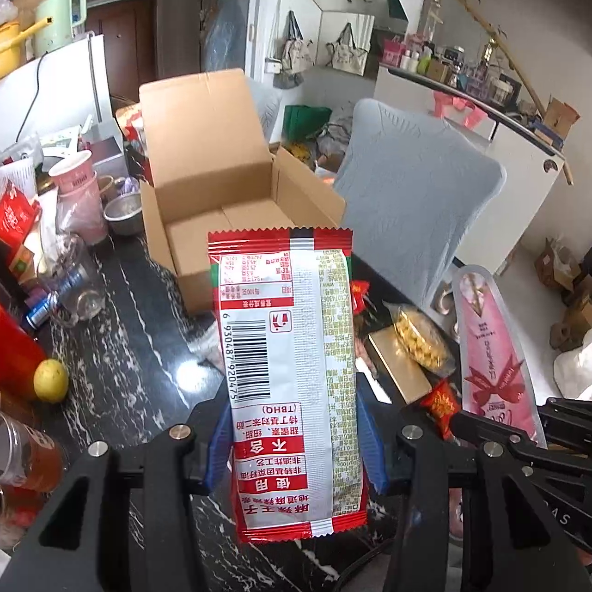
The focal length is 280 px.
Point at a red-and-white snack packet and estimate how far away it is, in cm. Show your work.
Position in the image: (279, 284)
Opposite edges: (228, 387), (354, 380)
Span in pixels = √((354 - 228)² + (387 - 380)²) = 126 px
Actual span ≈ 4.6 cm
Distance from the camera = focal length · actual span / span in pixels = 280 · 4.6 / 126 = 10.2 cm
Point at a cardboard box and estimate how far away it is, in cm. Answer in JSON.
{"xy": [218, 177], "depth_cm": 47.4}
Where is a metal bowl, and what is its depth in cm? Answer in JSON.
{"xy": [120, 221], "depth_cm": 42.3}
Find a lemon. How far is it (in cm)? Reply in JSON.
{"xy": [56, 388], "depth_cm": 25.6}
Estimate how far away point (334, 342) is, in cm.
10.4
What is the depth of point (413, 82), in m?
1.116
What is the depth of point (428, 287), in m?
0.688
